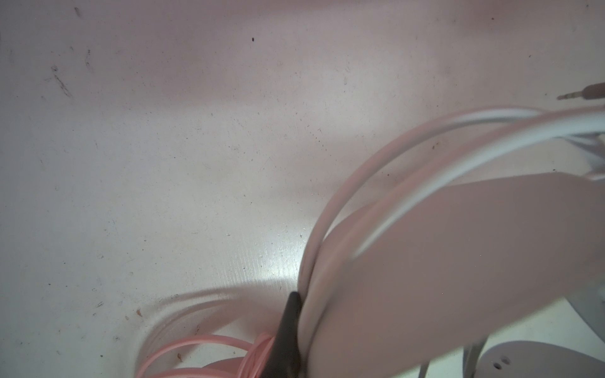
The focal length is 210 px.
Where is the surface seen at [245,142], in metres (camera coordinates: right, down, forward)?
(-0.053, -0.037, 0.192)

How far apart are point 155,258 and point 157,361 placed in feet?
0.364

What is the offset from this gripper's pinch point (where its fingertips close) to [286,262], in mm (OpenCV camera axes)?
(-17, 24, 128)

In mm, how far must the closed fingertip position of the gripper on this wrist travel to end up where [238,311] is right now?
166

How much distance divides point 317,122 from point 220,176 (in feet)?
0.331

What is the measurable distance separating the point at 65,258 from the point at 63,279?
0.065ft

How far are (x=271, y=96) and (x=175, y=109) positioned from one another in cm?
8.1

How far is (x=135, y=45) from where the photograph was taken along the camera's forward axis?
167mm

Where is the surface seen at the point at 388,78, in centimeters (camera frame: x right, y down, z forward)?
(7.9, -9.4, 19.9)

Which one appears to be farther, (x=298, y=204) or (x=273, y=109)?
(x=298, y=204)

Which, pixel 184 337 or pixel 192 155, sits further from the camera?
pixel 184 337

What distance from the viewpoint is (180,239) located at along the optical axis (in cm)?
20.2

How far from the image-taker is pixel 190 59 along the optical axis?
17.4 centimetres

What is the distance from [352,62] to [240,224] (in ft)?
0.576

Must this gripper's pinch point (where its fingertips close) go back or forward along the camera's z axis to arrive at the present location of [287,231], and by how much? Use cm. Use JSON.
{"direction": "forward", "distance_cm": 12.1}

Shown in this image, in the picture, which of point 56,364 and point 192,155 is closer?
point 192,155

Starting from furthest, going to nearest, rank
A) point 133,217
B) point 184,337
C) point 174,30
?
1. point 184,337
2. point 133,217
3. point 174,30

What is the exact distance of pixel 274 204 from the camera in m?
0.208

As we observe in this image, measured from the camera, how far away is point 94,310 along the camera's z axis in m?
0.204

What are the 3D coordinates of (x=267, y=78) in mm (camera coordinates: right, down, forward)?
(-31, -87, 185)

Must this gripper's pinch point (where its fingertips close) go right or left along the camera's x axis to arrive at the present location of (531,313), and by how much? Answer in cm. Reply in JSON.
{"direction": "right", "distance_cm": 5.2}

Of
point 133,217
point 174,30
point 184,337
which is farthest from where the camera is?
point 184,337

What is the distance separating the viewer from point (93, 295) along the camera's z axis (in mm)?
201

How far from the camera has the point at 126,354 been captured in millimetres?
218

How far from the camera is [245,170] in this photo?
0.197 m

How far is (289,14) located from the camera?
17.7 cm
